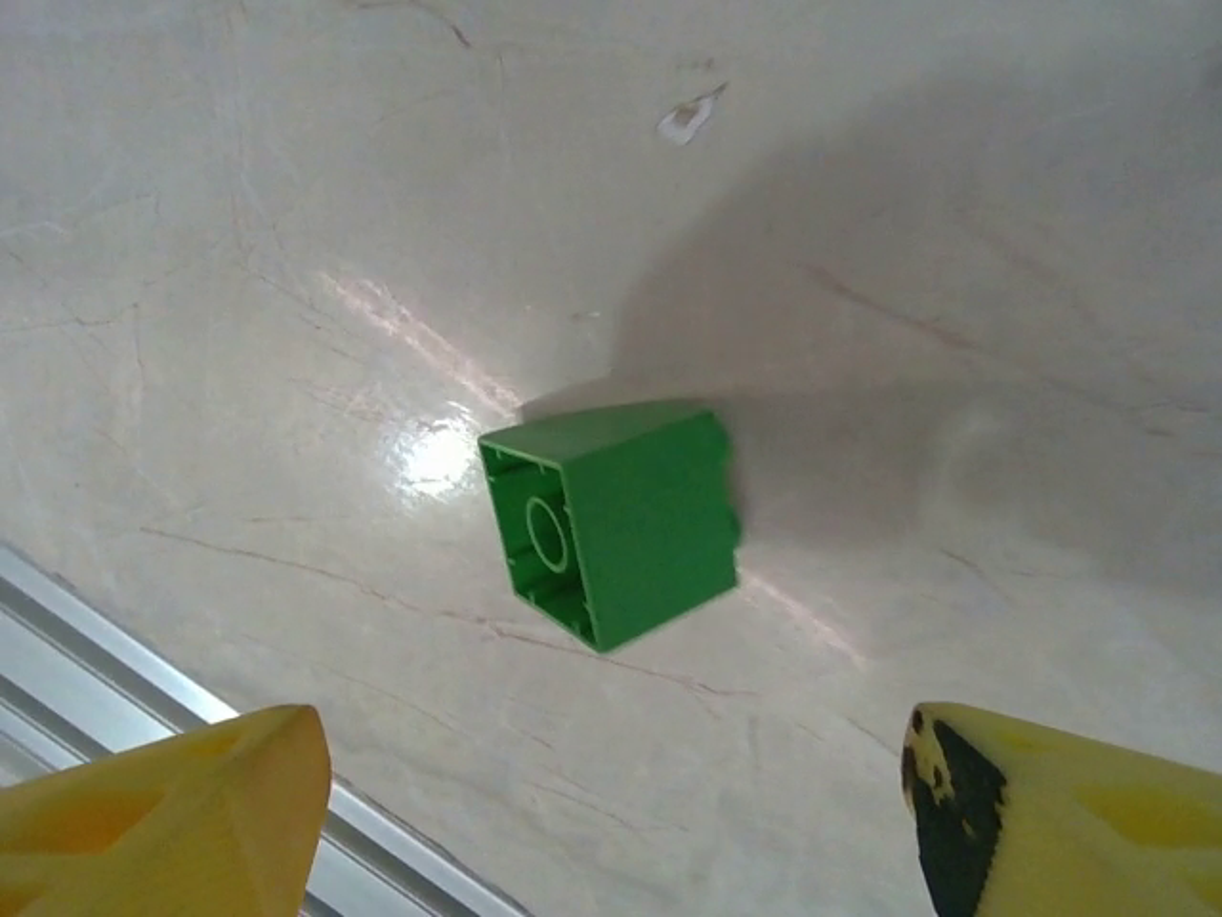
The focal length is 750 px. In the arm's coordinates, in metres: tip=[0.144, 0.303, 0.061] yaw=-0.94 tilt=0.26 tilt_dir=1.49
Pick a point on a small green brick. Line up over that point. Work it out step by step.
Small green brick: pixel (617, 524)
Going straight down, the gripper lands at: (646, 638)
Offset right in the picture ≈ -0.004 m
Offset up in the picture ≈ 0.019 m
Picture right, in the arm's axes = (cos(yaw), sin(yaw)) = (cos(-0.94), sin(-0.94)) = (0.590, -0.808)
Picture up, in the arm's axes = (-sin(yaw), cos(yaw)) = (0.808, 0.590)
Move = offset right × picture right + offset up × picture up = -0.004 × (0.590, -0.808) + 0.019 × (0.808, 0.590) = (0.013, 0.014) m
Target = tip + move = (0.144, 0.303) + (0.013, 0.014) = (0.157, 0.317) m
Length of the move = √(0.013² + 0.014²) = 0.019 m
Lined up to begin with (within 0.02 m)? 0.019 < 0.02, so yes
